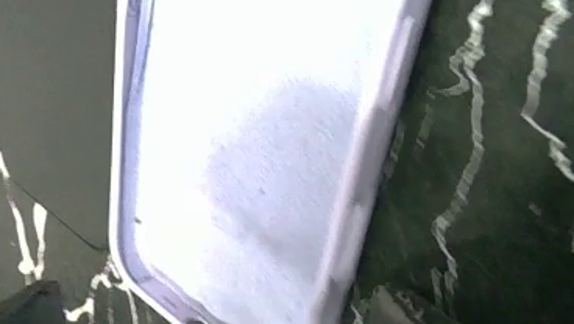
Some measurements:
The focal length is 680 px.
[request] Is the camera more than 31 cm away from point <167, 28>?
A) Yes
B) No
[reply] B)
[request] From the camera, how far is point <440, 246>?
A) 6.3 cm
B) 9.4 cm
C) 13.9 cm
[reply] C)
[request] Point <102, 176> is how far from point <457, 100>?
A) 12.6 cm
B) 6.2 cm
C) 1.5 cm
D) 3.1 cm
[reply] A)
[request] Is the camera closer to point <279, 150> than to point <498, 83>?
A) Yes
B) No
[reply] B)
